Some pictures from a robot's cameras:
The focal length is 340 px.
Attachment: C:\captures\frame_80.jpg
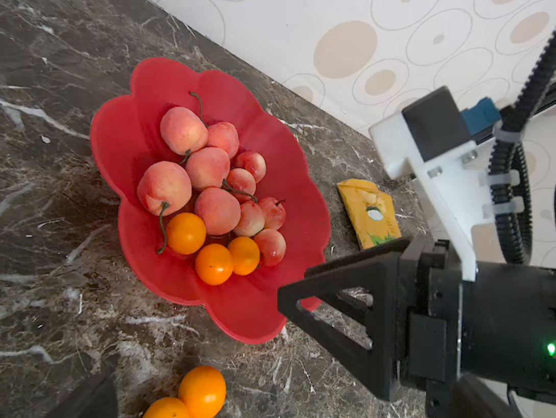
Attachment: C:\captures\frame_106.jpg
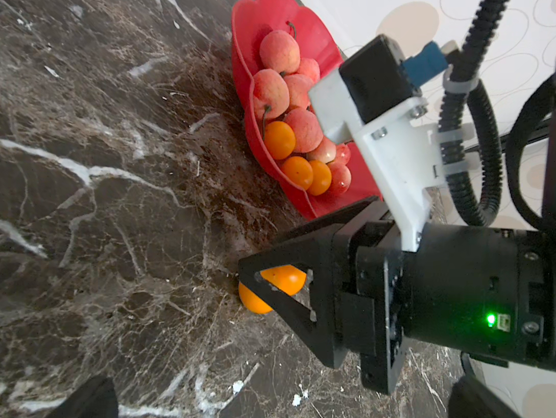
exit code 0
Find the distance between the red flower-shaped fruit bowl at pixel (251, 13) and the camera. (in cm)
29.0 cm
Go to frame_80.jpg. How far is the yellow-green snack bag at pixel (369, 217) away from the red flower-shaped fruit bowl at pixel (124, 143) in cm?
38.3 cm
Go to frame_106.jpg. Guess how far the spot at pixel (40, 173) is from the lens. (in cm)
17.6 cm
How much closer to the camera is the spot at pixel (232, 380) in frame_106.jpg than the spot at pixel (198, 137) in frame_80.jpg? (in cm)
8.2 cm
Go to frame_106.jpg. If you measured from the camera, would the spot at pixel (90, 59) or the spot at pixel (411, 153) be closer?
the spot at pixel (411, 153)
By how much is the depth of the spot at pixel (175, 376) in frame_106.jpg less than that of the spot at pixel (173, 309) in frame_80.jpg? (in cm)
7.7 cm
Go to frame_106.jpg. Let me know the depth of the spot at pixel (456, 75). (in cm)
14.9 cm
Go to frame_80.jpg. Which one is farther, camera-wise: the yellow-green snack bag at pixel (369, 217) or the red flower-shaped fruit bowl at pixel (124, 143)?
the yellow-green snack bag
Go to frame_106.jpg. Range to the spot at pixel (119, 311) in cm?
18.8 cm
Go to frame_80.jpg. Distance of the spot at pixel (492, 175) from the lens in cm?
18.0 cm
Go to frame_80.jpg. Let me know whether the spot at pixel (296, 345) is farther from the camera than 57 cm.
no
